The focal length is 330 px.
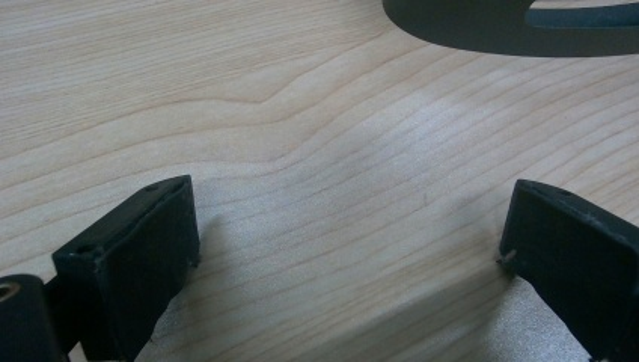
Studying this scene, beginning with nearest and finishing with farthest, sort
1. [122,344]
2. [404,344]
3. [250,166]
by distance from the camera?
[122,344], [404,344], [250,166]

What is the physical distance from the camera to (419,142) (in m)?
0.116

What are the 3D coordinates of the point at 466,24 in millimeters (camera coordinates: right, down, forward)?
(58, -61, 128)

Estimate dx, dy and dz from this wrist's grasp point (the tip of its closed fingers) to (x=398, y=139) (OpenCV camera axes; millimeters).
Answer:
(18, -22, 3)

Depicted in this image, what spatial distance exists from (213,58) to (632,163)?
0.520 feet

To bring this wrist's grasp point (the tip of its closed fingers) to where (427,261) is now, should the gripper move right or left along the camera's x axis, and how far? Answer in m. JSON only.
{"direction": "right", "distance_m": 0.023}

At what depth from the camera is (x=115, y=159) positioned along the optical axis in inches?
4.41

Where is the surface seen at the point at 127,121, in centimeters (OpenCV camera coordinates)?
(-7.0, -2.2, 11.9)

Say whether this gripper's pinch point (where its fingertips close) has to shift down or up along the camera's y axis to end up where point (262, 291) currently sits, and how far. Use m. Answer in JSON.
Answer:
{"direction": "down", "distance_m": 0.025}

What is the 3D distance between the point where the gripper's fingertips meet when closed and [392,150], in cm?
2.4

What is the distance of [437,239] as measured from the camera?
0.102m

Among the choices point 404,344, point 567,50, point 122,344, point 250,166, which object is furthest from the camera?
point 567,50

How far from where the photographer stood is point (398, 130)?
0.118m

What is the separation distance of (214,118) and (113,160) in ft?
0.121

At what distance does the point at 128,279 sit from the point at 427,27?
13.5 centimetres

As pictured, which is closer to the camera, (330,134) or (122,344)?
(122,344)

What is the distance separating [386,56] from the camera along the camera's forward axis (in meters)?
0.133

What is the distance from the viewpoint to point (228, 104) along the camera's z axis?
122mm

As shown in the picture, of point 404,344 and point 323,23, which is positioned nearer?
point 404,344

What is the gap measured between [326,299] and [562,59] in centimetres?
13.5

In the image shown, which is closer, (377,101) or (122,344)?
(122,344)

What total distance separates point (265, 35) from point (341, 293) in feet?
0.351

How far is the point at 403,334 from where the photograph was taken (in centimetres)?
9.1

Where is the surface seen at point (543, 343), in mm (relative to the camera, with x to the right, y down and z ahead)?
(62, 45, 91)

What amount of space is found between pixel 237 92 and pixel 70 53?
0.073 m

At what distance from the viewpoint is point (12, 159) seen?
11.2 centimetres

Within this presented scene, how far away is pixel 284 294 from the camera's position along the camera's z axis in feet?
0.310
